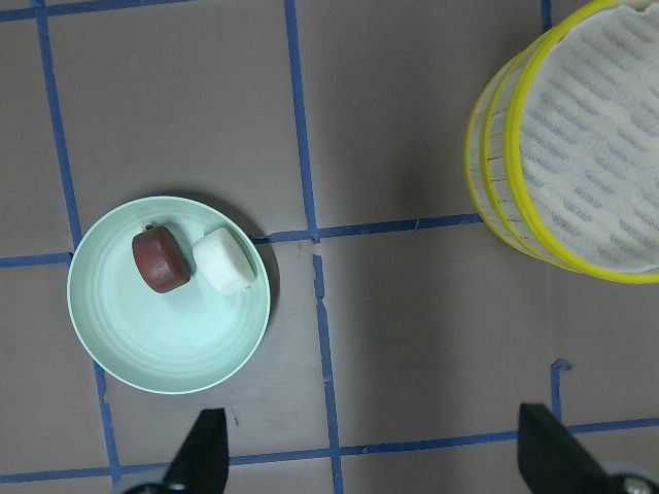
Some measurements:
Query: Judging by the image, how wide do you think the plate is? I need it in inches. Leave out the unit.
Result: 7.8
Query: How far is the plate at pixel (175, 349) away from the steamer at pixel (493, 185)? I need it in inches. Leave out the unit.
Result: 13.8
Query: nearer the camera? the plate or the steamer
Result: steamer
